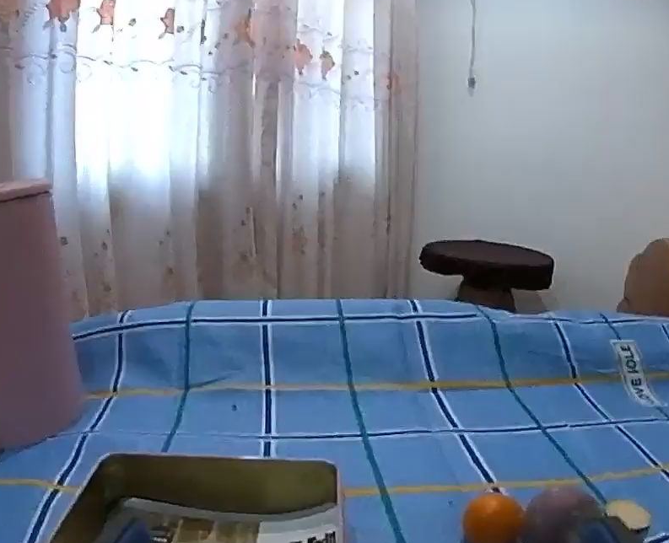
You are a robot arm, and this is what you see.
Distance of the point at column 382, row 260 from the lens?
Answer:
Approx. 245.1 cm.
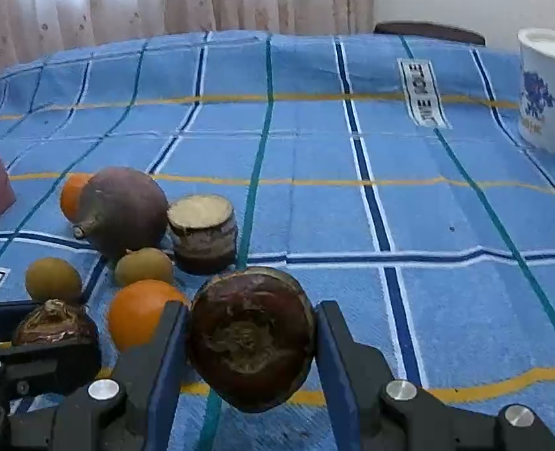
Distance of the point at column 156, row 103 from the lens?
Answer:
Approx. 41.0 cm.
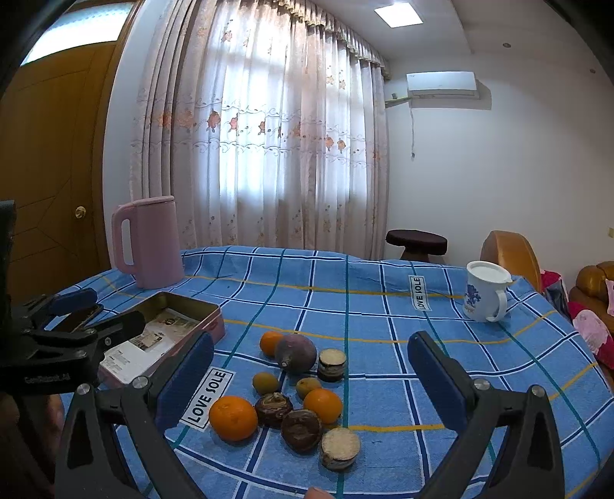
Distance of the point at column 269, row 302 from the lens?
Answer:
Approx. 44.9 cm.
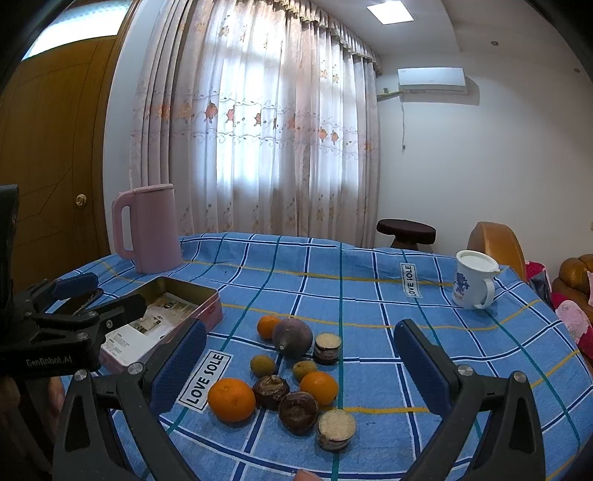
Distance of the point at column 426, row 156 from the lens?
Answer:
Approx. 203.0 cm.
